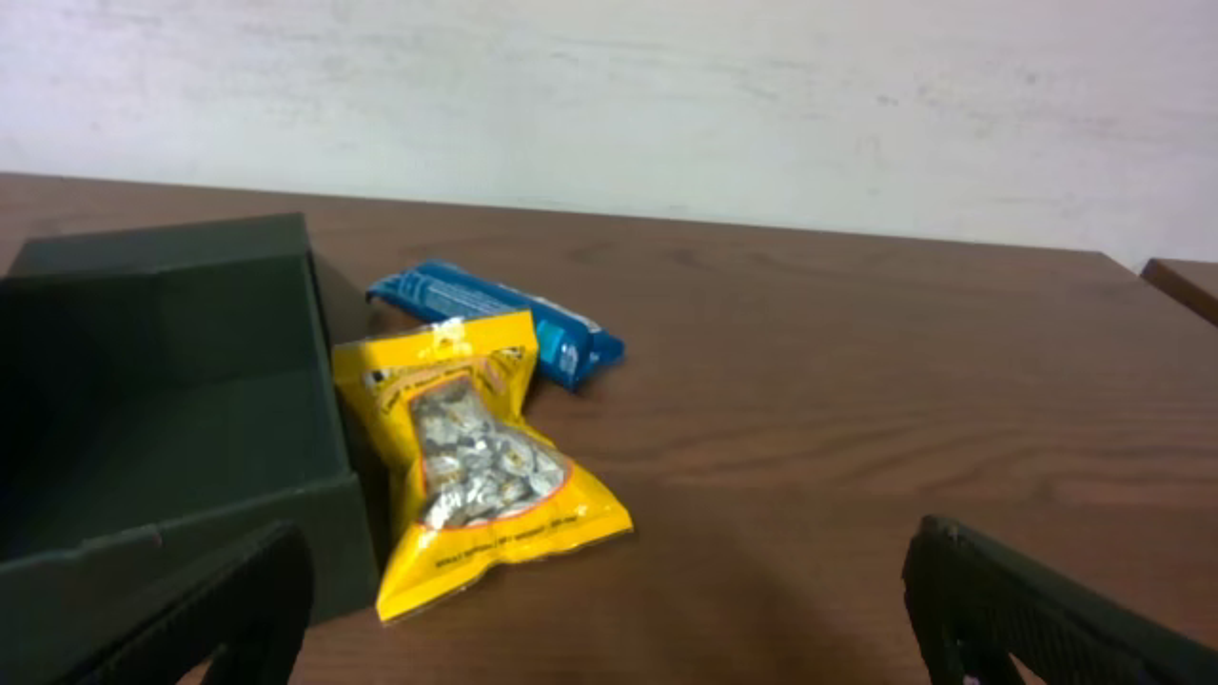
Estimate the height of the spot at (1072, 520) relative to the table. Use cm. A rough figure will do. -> 0
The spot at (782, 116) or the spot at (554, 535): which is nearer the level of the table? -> spot at (554, 535)
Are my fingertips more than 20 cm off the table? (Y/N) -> N
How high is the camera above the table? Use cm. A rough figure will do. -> 25
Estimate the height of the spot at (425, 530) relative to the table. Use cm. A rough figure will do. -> 3
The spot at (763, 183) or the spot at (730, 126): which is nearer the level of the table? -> spot at (763, 183)
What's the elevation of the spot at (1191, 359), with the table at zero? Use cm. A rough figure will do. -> 0
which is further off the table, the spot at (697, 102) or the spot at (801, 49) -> spot at (801, 49)
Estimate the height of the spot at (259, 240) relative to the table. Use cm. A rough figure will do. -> 8
